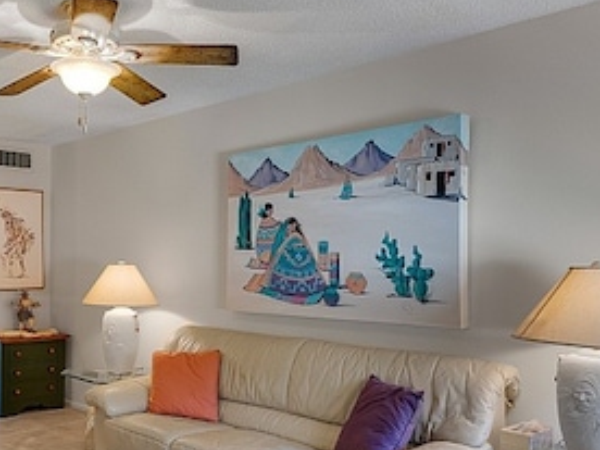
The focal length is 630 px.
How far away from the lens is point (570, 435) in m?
2.56

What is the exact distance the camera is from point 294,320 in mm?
3970

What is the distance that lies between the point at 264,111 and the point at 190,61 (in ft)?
5.16

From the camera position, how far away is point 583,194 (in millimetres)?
3044

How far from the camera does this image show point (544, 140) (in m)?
3.16

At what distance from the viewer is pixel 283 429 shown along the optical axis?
342 centimetres

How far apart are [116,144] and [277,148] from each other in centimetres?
180

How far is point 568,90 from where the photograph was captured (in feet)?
10.2

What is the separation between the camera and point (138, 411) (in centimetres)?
366

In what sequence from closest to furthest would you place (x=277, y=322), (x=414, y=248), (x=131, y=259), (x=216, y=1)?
(x=216, y=1)
(x=414, y=248)
(x=277, y=322)
(x=131, y=259)

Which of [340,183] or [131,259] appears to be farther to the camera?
[131,259]

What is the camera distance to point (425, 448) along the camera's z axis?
2872 millimetres

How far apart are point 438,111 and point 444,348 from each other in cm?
120

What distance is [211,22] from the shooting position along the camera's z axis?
296 centimetres

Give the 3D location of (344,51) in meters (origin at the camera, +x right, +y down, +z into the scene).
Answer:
(0.20, -0.90, 3.50)

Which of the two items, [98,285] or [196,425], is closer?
[196,425]

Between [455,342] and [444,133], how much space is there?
3.38 feet

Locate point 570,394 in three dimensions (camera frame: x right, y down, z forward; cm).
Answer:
(97, 64, 255)

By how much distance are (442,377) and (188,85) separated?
2264mm

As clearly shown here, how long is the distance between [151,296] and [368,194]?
1.87 m

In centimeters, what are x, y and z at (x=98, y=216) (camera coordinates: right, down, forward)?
(-174, -8, 526)

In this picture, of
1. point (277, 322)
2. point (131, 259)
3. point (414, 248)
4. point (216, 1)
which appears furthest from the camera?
point (131, 259)
